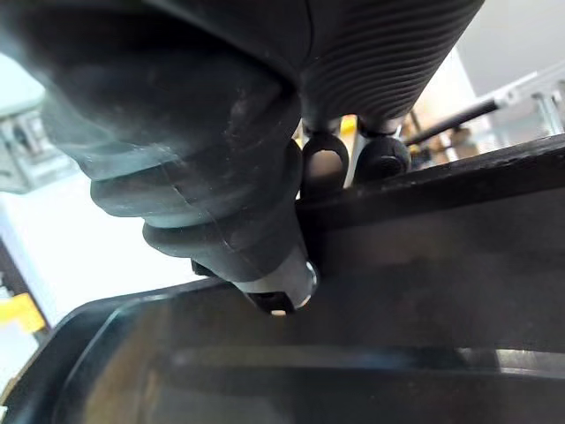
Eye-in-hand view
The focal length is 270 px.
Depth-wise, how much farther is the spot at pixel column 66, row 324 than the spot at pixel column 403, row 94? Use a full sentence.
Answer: From the viewpoint, the spot at pixel column 66, row 324 is farther than the spot at pixel column 403, row 94 by approximately 7.8 cm.
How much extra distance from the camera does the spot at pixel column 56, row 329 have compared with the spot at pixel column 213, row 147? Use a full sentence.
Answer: The depth gap between the spot at pixel column 213, row 147 and the farther spot at pixel column 56, row 329 is 10.3 cm.
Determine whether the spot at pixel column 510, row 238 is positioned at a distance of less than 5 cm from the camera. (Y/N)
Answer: N.
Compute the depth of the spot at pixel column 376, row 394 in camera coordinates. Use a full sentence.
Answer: The spot at pixel column 376, row 394 is at a depth of 9.7 cm.
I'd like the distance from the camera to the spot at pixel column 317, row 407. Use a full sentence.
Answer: The spot at pixel column 317, row 407 appears at a camera distance of 10.2 cm.
